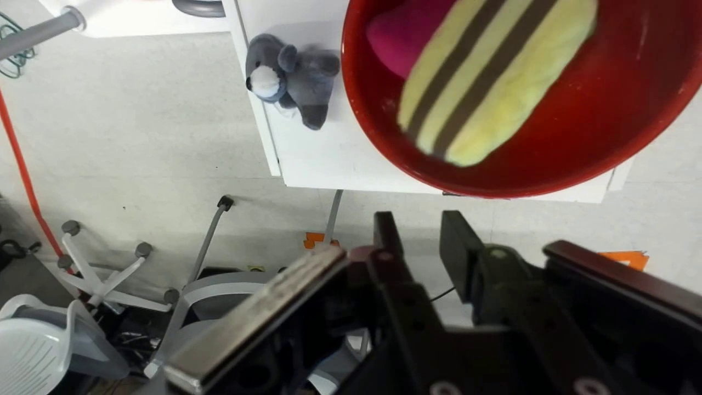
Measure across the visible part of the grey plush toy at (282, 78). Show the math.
Real span: about 5.5 cm
Opposite edges: (245, 68), (331, 93)
Apparent span = sqrt((331 - 245)^2 + (93 - 68)^2) = 90 px
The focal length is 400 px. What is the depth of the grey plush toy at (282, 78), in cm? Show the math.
Depth = focal length * real span / apparent span = 400 * 5.5 / 90 = 24.4 cm
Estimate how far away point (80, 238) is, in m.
1.993
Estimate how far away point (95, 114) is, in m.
1.437
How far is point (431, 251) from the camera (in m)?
1.440
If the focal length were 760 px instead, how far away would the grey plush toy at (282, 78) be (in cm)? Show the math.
Depth = focal length * real span / apparent span = 760 * 5.5 / 90 = 46.4 cm
